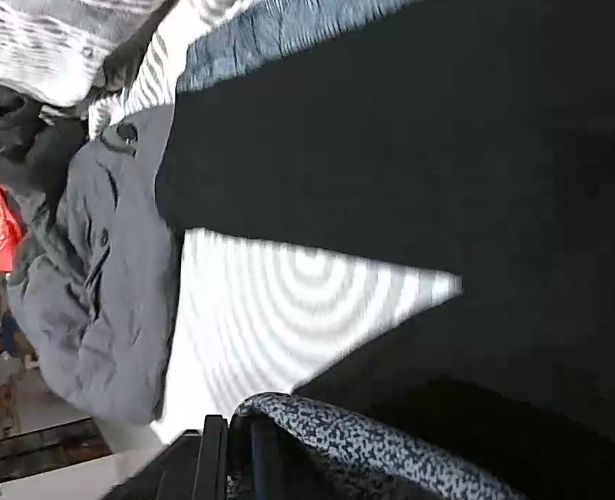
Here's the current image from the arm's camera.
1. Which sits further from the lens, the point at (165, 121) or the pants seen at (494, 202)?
point at (165, 121)
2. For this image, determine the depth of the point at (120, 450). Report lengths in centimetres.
314.5
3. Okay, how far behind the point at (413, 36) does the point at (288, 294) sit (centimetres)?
9.0
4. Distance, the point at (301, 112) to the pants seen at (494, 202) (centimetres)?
10.7
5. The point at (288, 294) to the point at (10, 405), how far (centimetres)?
467.1
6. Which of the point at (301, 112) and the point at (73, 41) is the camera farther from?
point at (73, 41)
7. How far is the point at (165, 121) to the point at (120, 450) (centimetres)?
358.7
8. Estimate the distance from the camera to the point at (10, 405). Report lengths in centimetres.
351.9
